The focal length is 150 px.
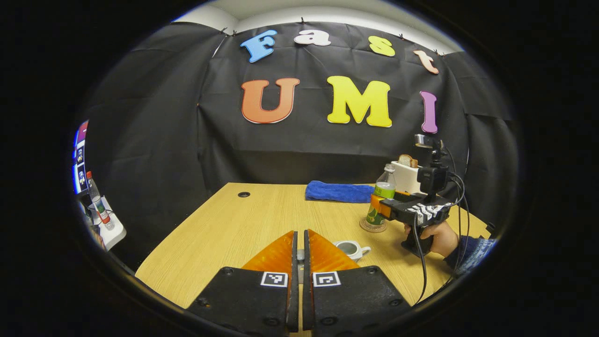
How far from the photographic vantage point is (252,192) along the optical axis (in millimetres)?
621

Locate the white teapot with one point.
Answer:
(350, 249)

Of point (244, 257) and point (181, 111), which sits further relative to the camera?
point (181, 111)

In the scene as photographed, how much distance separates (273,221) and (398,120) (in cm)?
77.4

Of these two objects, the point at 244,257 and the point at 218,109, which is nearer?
the point at 244,257

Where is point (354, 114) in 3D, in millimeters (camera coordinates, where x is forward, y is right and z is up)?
(635, 262, 310)

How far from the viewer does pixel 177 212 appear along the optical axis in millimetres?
557

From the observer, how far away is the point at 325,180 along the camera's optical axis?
722mm

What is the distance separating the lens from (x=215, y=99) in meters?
0.640

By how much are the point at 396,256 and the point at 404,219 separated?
132mm

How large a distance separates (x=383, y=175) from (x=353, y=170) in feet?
1.193

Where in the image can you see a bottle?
[99, 203]

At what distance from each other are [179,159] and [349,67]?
40.73 inches

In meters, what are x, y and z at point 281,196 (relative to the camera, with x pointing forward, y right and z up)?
(0.591, -0.071, -0.113)

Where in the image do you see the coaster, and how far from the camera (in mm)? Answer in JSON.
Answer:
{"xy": [373, 227], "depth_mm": 360}

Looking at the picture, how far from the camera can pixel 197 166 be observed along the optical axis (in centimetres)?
68.9

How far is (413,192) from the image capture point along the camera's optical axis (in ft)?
1.577

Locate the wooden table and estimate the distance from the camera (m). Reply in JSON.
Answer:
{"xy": [224, 224], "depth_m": 0.368}

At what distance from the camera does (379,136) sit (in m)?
0.640

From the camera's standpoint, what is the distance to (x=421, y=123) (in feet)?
1.897
